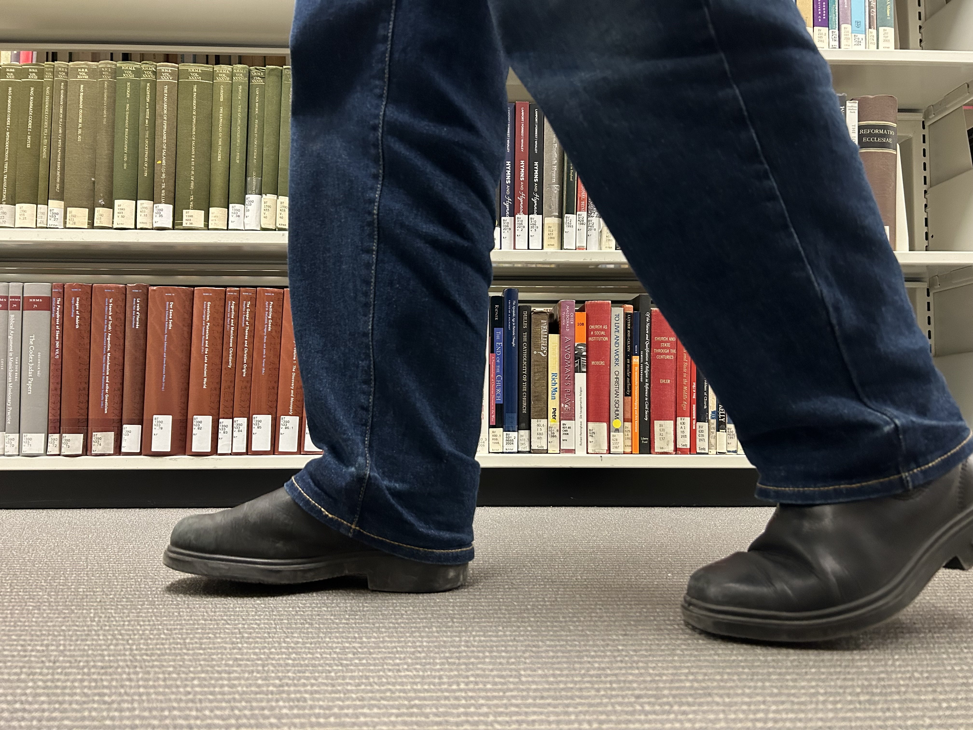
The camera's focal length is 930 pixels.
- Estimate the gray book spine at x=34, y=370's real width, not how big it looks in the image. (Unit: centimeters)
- 4.1 centimeters.
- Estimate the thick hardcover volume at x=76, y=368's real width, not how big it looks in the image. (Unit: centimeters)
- 3.8 centimeters.
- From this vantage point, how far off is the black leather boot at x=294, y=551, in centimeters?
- 84.0 centimeters.
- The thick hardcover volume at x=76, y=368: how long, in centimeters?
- 26.0 centimeters.
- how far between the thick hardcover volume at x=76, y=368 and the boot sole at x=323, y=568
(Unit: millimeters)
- 752 millimeters.
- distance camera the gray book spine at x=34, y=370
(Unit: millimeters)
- 1405 millimeters.
